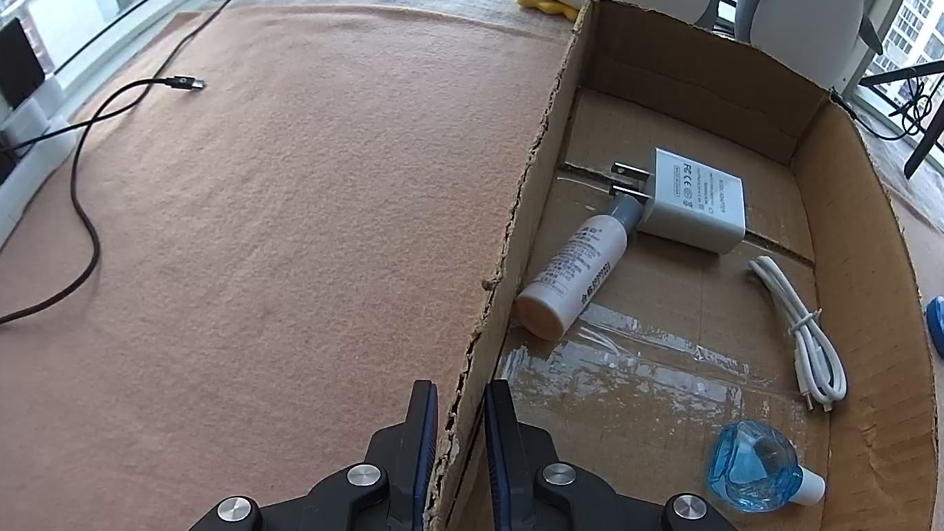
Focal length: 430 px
Question: Reading the picture as a north-up map, is the small white bottle @ x=566, y=283 further south than the white charger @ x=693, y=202?
Answer: yes

Question: If the robot was trying to centre the white charger, did its aim overshoot to the right?
Answer: no

Question: In a NumPy image array indexed as img[row, col] with row 0 at the top, is the row index of the white charger smaller than that of the small white bottle @ x=566, y=283?
Answer: yes

